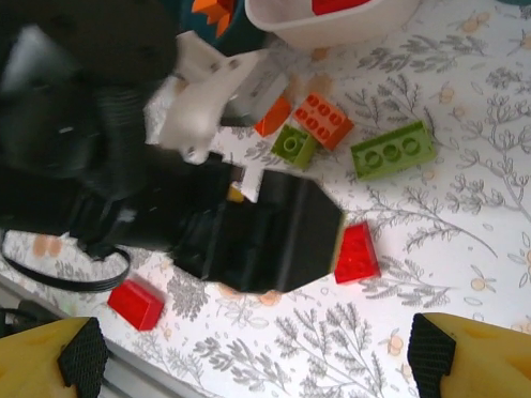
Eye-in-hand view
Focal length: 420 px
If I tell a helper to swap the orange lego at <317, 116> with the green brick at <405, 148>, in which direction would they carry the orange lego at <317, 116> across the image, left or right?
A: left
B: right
B

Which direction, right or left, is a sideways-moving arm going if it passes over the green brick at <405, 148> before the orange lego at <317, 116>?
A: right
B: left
B

